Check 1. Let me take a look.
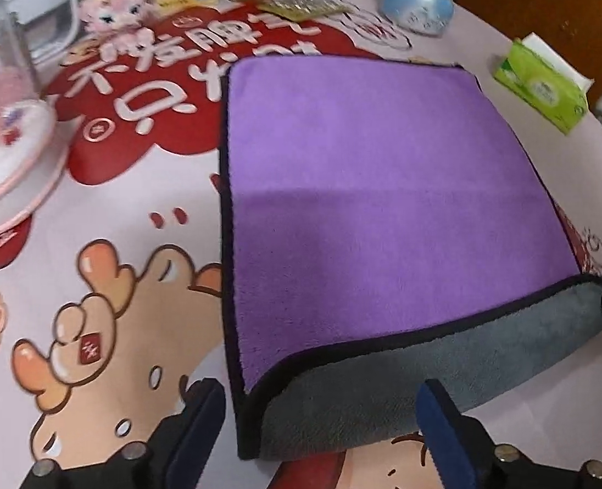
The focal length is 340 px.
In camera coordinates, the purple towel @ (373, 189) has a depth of 0.221 metres.
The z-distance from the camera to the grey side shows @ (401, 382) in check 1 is 0.148 metres.
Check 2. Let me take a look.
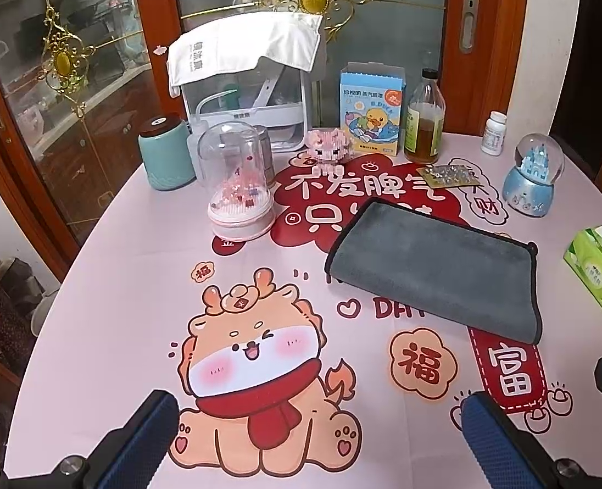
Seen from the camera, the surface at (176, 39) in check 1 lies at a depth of 0.311 metres.
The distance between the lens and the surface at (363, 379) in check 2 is 0.342 metres.
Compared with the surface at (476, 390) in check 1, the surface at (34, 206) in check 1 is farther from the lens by 0.034 metres.
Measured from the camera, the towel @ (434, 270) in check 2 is 0.436 metres away.
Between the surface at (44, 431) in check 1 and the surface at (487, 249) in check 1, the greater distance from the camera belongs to the surface at (487, 249) in check 1.
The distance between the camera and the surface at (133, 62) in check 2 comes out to 0.751 metres.
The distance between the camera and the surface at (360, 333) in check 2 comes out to 0.386 metres.
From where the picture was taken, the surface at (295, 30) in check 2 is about 0.532 metres away.
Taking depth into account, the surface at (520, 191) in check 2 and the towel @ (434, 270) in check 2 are 0.258 metres apart.
